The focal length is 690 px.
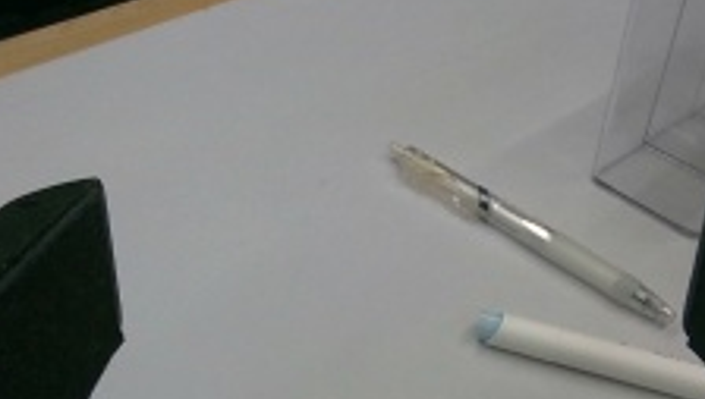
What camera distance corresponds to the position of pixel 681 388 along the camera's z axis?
22.2 centimetres

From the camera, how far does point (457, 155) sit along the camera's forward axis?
13.43 inches

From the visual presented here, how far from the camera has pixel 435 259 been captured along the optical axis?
0.934 feet

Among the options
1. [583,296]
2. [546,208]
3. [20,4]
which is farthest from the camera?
[20,4]

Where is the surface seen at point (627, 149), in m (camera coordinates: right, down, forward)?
(0.118, -0.021, 0.295)

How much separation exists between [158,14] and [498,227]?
346mm

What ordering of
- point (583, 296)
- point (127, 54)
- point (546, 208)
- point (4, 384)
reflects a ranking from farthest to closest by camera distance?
point (127, 54) > point (546, 208) > point (583, 296) > point (4, 384)

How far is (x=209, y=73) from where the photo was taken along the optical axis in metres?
0.42

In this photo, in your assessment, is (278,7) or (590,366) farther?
(278,7)

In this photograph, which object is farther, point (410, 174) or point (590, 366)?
point (410, 174)

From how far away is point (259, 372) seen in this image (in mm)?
243

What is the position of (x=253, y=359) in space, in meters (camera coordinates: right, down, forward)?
(-0.036, 0.059, 0.248)

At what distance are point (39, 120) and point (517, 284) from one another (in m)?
0.28

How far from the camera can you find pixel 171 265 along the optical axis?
0.946 feet

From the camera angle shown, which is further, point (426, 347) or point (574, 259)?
point (574, 259)

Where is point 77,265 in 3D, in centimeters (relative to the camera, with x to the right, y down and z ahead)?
(-3.4, 0.8, 8.3)

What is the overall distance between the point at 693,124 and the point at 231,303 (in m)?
0.19

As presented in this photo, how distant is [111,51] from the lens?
17.51 inches

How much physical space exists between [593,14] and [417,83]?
0.15 metres

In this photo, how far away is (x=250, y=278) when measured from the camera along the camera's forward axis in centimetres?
28.1

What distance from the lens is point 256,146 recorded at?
1.167 ft

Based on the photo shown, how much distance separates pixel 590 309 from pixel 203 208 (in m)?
0.17

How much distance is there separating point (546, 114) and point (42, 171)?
26.2cm
